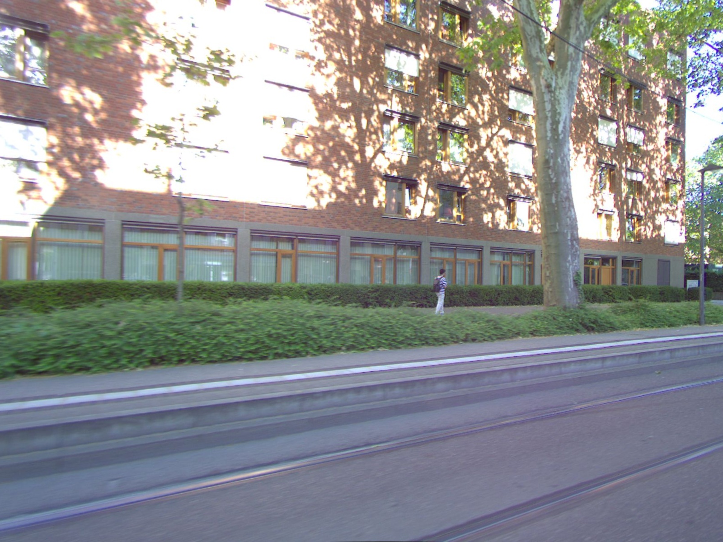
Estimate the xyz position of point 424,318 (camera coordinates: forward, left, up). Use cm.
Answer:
(845, -120, -88)

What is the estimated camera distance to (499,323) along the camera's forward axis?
8998 millimetres

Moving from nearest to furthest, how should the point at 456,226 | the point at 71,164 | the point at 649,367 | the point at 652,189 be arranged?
the point at 649,367 → the point at 71,164 → the point at 456,226 → the point at 652,189

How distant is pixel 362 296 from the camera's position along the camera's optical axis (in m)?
18.9

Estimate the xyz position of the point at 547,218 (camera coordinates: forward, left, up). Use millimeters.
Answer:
(10649, -4559, 1244)

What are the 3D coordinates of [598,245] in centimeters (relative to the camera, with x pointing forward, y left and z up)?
(2903, -1600, 164)

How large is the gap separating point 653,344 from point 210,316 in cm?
762

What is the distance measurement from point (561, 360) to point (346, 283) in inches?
489

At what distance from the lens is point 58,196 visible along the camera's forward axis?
612 inches

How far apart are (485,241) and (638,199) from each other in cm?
1529

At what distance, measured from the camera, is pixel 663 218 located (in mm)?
32800

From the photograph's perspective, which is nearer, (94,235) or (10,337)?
(10,337)

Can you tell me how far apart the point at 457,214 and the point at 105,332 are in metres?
20.1

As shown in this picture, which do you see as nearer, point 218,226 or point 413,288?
point 218,226

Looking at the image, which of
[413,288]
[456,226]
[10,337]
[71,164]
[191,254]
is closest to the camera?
[10,337]

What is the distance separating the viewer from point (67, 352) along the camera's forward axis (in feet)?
19.2

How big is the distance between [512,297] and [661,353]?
50.2 feet

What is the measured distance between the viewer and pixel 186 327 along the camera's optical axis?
21.7ft

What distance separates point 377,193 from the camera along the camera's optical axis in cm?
2117

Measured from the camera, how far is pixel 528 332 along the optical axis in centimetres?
976

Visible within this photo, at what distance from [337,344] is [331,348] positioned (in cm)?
12

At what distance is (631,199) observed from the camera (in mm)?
30843

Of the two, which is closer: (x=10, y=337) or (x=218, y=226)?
(x=10, y=337)
